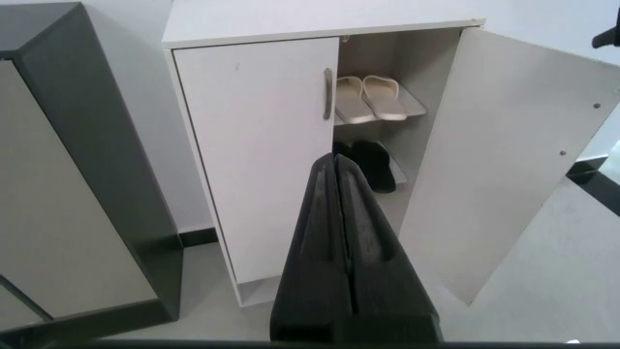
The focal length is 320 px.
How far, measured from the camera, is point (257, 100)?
51.0cm

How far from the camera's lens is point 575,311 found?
36.20 inches

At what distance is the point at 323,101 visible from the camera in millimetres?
539

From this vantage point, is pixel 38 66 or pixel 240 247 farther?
pixel 240 247

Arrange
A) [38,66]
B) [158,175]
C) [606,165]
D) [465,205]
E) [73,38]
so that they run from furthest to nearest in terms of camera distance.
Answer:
[606,165] > [158,175] > [465,205] > [73,38] > [38,66]

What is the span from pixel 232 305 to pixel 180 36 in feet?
2.410

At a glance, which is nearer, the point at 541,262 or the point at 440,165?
the point at 440,165

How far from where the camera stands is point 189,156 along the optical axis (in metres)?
0.843

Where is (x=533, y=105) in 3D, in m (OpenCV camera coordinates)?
(0.357, -0.118, 0.499)

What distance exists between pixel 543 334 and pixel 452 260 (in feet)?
1.324

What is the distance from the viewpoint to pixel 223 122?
20.46 inches

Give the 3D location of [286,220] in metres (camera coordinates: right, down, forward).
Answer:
(-0.054, 0.093, 0.706)

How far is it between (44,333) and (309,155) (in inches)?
32.70

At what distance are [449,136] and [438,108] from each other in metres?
0.061

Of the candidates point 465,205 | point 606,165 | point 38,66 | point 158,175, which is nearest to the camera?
point 38,66

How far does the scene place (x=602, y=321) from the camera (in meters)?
0.908

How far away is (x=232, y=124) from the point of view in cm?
52.5

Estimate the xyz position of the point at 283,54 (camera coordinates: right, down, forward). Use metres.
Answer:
(-0.041, -0.188, 0.474)

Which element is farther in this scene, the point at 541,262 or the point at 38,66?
the point at 541,262

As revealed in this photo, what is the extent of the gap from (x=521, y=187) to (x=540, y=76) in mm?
192

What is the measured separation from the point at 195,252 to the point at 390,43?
863mm

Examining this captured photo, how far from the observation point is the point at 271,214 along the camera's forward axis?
2.245ft

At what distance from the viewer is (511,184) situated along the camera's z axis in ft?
1.870
